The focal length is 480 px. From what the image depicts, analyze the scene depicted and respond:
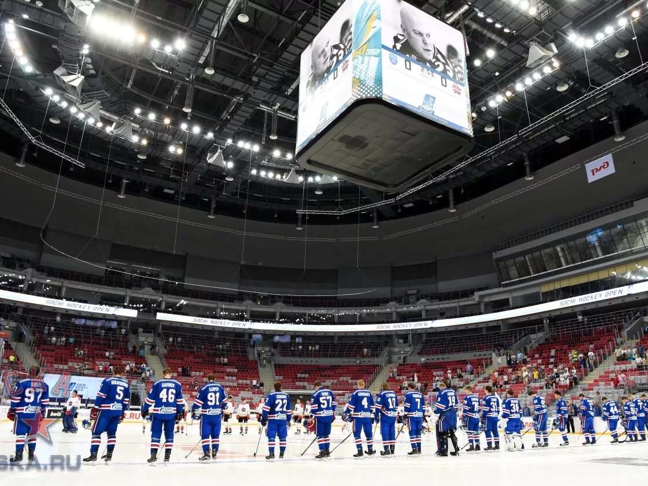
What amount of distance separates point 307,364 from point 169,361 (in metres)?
11.3

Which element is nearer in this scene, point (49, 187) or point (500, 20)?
point (500, 20)

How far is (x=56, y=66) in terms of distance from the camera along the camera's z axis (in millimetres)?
22961

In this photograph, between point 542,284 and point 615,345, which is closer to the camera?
point 615,345

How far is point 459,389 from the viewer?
99.5 ft

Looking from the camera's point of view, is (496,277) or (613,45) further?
(496,277)

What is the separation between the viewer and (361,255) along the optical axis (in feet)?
145

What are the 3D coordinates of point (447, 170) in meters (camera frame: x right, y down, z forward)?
(7.45, -4.41, 29.20)

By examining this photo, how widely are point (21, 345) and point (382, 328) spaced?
2603cm

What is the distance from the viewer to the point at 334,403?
36.9 ft

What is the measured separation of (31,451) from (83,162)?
2567 centimetres

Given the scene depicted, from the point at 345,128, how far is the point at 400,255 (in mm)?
35159

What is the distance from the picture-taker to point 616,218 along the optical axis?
103 ft

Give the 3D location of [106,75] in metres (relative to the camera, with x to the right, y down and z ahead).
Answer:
(-10.30, -7.92, 22.88)

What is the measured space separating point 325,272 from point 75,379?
25.0 metres

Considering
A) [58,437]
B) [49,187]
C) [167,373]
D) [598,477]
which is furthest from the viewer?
[49,187]

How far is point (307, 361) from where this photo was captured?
136 feet

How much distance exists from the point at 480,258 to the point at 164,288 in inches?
1052

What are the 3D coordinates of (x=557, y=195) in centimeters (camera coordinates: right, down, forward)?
(1536, -315, 3174)

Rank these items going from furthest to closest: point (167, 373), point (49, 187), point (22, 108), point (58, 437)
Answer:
point (49, 187) > point (22, 108) > point (58, 437) > point (167, 373)

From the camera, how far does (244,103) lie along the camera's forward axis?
2233 centimetres

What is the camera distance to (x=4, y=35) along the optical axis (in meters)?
19.7

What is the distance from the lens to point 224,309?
4307 centimetres
